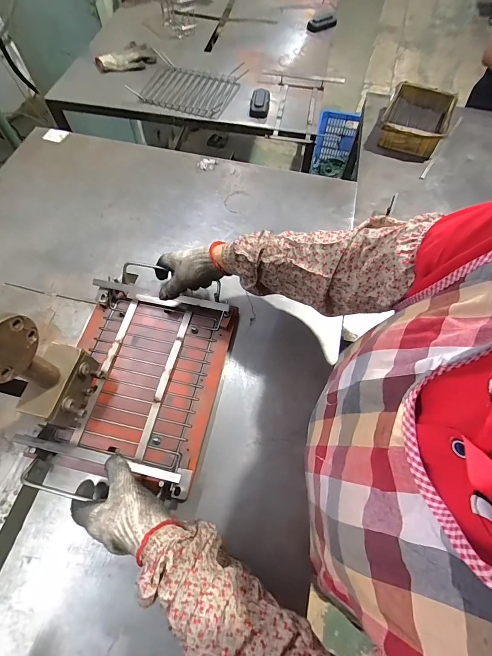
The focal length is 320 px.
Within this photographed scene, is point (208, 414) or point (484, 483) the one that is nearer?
point (484, 483)

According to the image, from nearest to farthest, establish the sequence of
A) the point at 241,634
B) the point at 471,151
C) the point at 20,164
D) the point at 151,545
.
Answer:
the point at 241,634 < the point at 151,545 < the point at 20,164 < the point at 471,151

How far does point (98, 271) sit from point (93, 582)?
1.572 feet

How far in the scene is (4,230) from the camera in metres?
0.626

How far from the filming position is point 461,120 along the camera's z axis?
1069 millimetres

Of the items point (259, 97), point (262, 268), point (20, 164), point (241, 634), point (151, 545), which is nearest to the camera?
point (241, 634)

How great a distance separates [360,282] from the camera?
38.4 cm

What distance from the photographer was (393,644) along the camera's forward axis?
0.201m

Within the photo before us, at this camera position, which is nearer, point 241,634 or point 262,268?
point 241,634

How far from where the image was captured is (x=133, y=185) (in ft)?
2.332

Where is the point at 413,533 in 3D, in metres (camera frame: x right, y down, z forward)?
(0.104, 0.127, 0.200)

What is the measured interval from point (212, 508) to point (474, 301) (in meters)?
0.393

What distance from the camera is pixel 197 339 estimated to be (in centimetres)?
53.4

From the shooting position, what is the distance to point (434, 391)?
8.87 inches

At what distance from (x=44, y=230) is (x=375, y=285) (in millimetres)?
620

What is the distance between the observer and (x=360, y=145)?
3.415 ft

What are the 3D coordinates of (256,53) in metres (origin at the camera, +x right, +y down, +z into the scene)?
(0.032, -0.876, 1.037)

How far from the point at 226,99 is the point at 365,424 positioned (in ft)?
3.200

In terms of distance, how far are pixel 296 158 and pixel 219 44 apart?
2.899ft

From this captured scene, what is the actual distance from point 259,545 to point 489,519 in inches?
13.32

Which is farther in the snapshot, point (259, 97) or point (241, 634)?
point (259, 97)

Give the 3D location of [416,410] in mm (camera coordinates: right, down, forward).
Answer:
(119, 57, 226)

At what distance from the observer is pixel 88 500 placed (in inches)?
15.89
